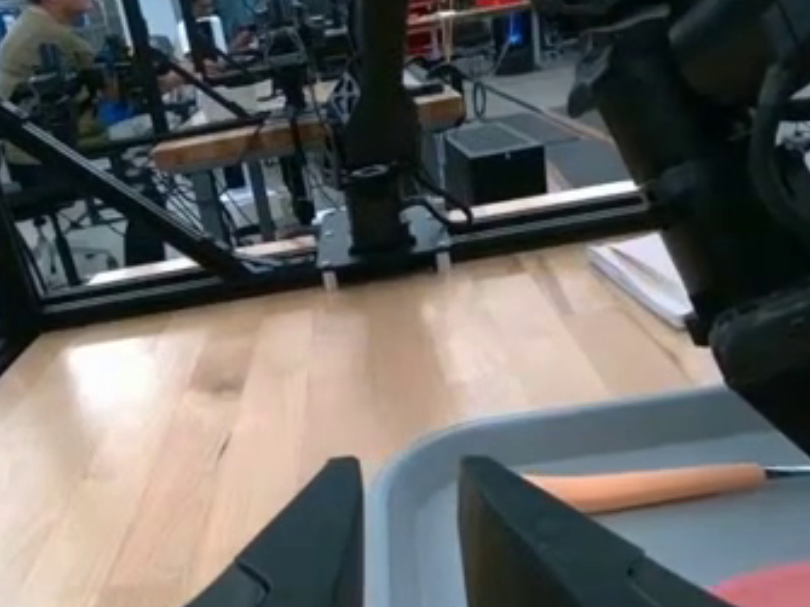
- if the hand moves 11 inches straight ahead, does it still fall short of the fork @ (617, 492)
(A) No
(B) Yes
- A
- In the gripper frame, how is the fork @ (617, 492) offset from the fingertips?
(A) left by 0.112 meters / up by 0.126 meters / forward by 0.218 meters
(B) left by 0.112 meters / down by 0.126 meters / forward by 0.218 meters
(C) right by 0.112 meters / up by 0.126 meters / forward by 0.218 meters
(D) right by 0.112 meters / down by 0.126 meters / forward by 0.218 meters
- D
